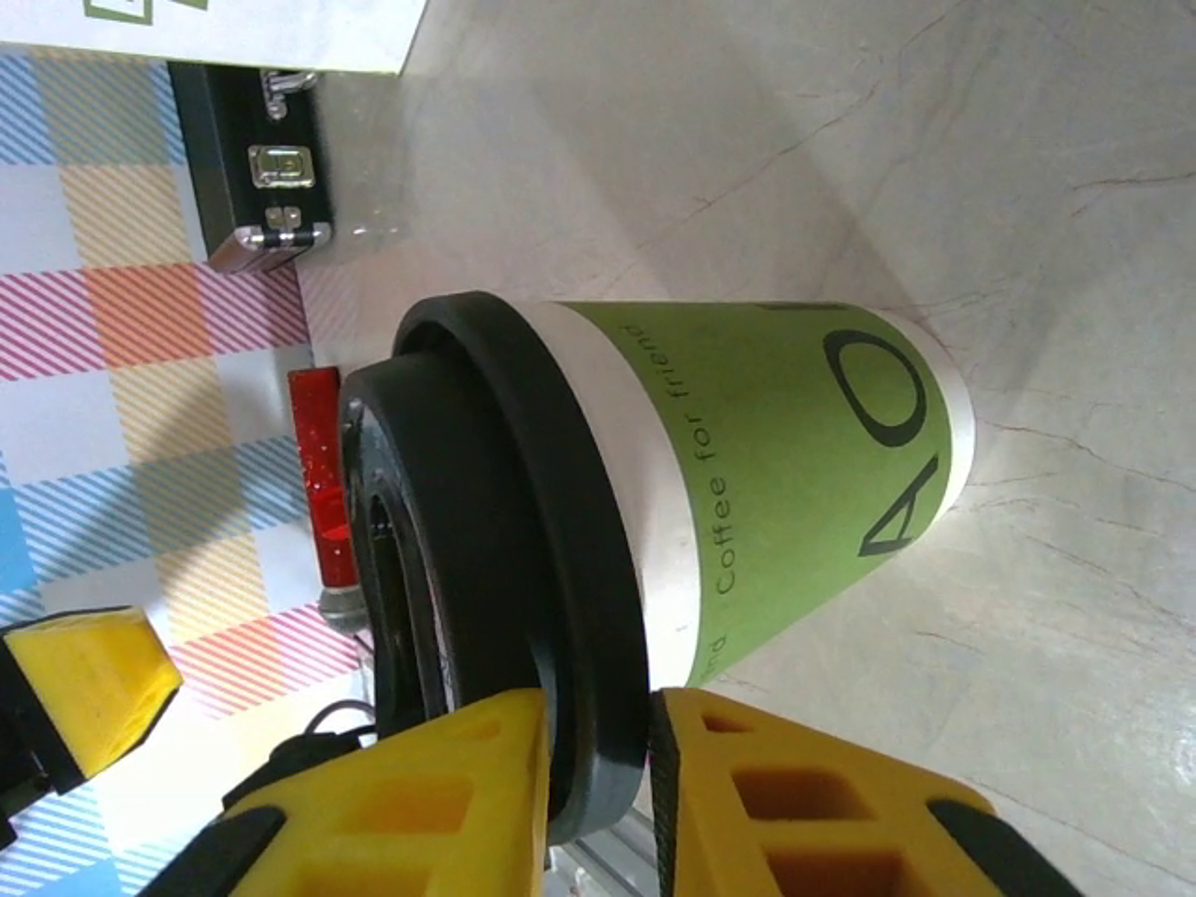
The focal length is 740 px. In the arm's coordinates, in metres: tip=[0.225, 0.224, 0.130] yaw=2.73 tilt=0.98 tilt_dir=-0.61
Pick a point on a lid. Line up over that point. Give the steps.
Lid: at (468, 598)
Where the gripper would land: (601, 728)
Gap right in the picture ≈ -0.013 m
Gap up in the picture ≈ 0.016 m
Picture right, in the arm's axes = (cos(yaw), sin(yaw)) = (cos(2.73), sin(2.73)) = (-0.916, 0.400)
Picture up, in the arm's axes = (-sin(yaw), cos(yaw)) = (-0.400, -0.916)
Move = gap right · picture right + gap up · picture up = -0.013 · (-0.916, 0.400) + 0.016 · (-0.400, -0.916) = (0.006, -0.020) m
Target = tip + move = (0.225, 0.224) + (0.006, -0.020) = (0.231, 0.204) m
Length of the move = √(0.006² + (-0.020)²) = 0.021 m
Lined up before the move (within 0.02 m)? 0.021 ≥ 0.02, so no
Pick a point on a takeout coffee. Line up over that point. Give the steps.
Takeout coffee: at (785, 486)
Where the gripper would land: (601, 728)
Gap right in the picture ≈ -0.010 m, ignoring height (the point only appears right of the landing spot because of the viewpoint)
Gap up in the picture ≈ 0.020 m
Picture right, in the arm's axes = (cos(yaw), sin(yaw)) = (cos(2.73), sin(2.73)) = (-0.916, 0.400)
Picture up, in the arm's axes = (-sin(yaw), cos(yaw)) = (-0.400, -0.916)
Move = gap right · picture right + gap up · picture up = -0.010 · (-0.916, 0.400) + 0.020 · (-0.400, -0.916) = (0.001, -0.022) m
Target = tip + move = (0.225, 0.224) + (0.001, -0.022) = (0.226, 0.202) m
Length of the move = √(0.001² + (-0.022)²) = 0.022 m
Lined up before the move (within 0.02 m)? 0.022 ≥ 0.02, so no
